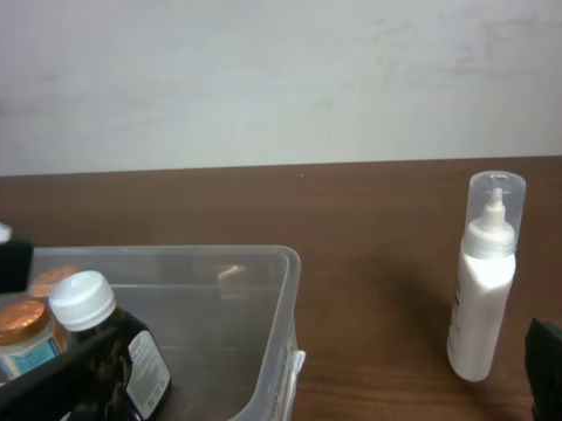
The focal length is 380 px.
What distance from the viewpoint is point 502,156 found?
0.567 meters

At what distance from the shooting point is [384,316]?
32.5 centimetres

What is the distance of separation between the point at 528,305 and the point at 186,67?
0.548 meters

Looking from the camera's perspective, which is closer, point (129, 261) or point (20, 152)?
point (129, 261)

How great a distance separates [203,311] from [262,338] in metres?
0.057

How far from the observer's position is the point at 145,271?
0.324m

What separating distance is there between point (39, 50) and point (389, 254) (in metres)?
0.625

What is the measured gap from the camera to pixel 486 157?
1.880 ft

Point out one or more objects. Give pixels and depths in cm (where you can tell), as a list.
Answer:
- spray bottle (481,291): 21.4 cm
- black bottle (148,365)

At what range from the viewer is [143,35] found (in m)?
0.583

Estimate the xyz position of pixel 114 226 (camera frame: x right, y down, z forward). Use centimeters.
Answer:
(-22.7, 2.2, 54.1)

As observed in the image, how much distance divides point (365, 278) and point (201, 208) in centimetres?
27.5

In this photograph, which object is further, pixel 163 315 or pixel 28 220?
pixel 28 220

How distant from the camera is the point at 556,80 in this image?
49.8cm

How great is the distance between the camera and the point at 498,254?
208 millimetres

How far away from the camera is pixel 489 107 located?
0.535m

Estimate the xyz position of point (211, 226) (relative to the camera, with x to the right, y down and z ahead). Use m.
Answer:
(-0.089, 0.021, 0.504)

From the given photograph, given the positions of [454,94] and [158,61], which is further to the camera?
[158,61]
